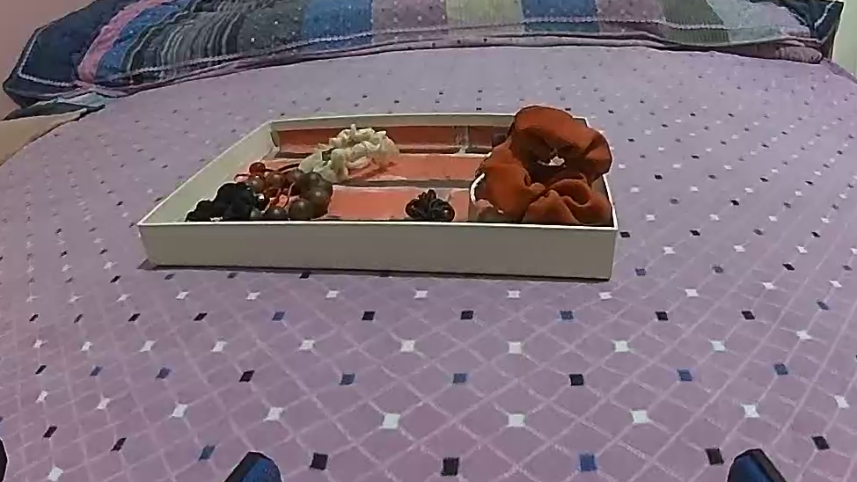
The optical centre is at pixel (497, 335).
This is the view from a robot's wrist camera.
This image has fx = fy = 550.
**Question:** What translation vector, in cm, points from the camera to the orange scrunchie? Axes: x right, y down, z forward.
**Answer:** (2.6, -7.9, 32.5)

